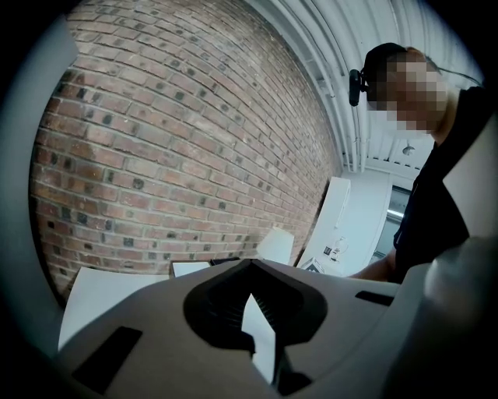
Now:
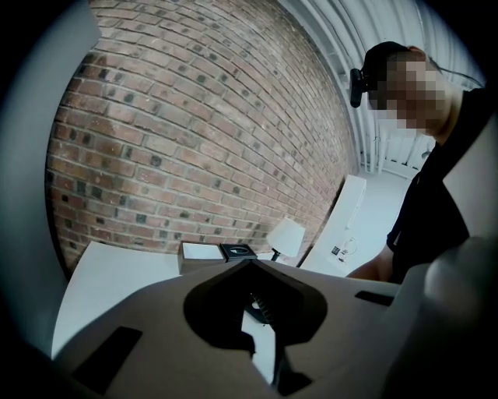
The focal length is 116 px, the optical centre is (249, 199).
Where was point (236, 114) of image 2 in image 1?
[217, 130]
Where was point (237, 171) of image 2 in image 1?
[221, 186]
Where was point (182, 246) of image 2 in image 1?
[172, 266]
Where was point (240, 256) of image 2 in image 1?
hidden
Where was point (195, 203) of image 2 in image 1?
[182, 222]
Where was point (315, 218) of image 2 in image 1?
[304, 222]
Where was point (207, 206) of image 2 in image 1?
[194, 225]
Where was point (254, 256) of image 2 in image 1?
hidden
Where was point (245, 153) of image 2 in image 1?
[228, 168]
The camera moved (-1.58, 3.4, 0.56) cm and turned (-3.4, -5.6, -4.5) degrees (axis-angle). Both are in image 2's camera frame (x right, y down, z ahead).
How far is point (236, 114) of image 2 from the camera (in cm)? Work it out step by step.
Same point in image 1: (217, 130)
Lens distortion: too large to triangulate
Estimated depth: about 43.9 cm
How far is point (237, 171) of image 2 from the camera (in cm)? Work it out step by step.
Same point in image 1: (221, 186)
Lens distortion: small
With the camera's turn undone = (221, 186) rotated by (3.4, 5.6, 4.5) degrees = (234, 178)
Shift in y = 178 - 171 = 7 px, too small to triangulate
Estimated depth: about 54.2 cm
